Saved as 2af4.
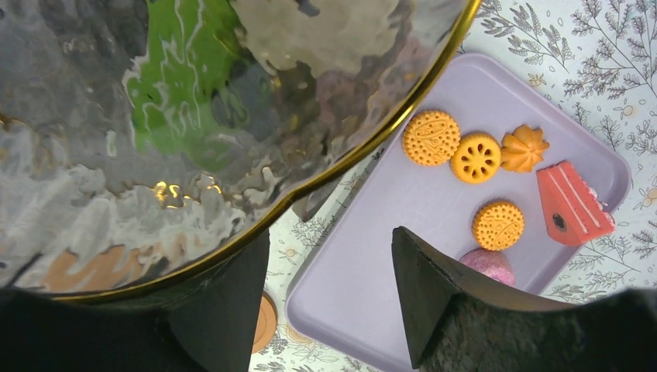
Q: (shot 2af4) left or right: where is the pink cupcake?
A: right
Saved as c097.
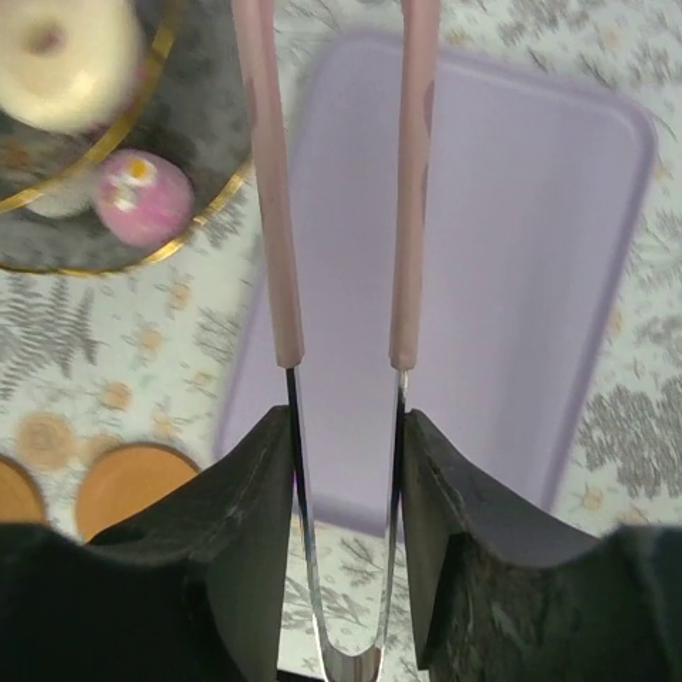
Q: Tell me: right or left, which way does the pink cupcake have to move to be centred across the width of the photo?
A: right
